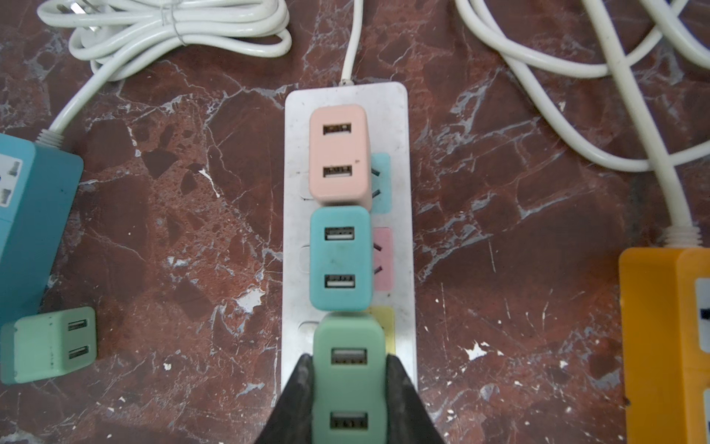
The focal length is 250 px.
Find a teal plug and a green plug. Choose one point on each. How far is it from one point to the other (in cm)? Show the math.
Teal plug: pixel (341, 225), depth ≈ 10.3 cm
Green plug: pixel (348, 338), depth ≈ 8.5 cm
Offset across the image ≈ 3.6 cm
Depth offset = 10.3 − 8.5 = 1.8 cm
Straight-line distance = √(offset across the image² + depth offset²) = √(3.6² + 1.8²) = 4.0 cm
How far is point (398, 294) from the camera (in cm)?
14.2
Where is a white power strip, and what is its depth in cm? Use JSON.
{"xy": [381, 97], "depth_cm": 15.5}
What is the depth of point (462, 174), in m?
0.174
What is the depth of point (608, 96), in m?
0.168
